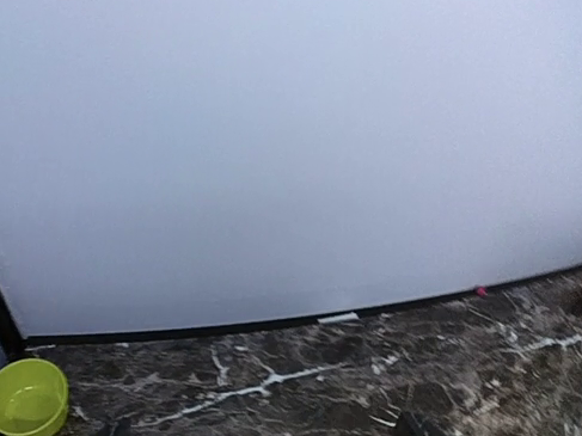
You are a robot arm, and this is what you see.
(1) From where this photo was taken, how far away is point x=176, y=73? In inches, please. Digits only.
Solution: 15.5
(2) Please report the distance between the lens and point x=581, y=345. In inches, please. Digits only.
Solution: 21.4
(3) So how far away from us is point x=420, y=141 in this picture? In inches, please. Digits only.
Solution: 19.9
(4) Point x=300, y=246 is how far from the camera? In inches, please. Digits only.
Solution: 21.5
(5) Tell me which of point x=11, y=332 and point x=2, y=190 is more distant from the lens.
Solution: point x=11, y=332
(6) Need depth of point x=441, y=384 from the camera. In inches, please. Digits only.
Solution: 19.5
